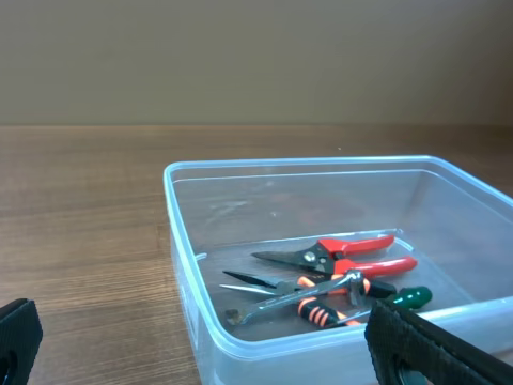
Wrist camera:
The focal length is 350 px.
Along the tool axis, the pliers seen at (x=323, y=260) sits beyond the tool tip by 22.1 centimetres.
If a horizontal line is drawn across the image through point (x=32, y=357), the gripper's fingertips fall above it.
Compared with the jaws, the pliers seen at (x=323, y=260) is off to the right.
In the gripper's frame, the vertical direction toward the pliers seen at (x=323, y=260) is down.
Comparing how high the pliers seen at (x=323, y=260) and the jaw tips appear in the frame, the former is higher.
